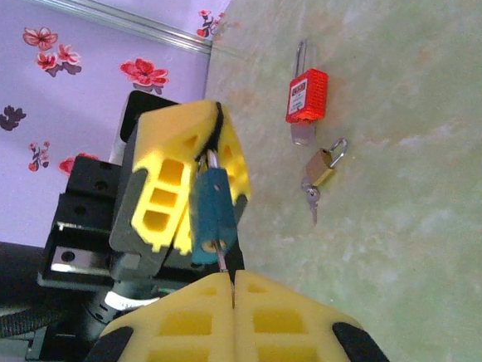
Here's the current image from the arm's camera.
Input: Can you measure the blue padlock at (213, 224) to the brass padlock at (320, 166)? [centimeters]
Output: 19.7
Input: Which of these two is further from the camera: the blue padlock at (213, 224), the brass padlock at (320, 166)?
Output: brass padlock
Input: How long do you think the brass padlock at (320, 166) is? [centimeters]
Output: 4.7
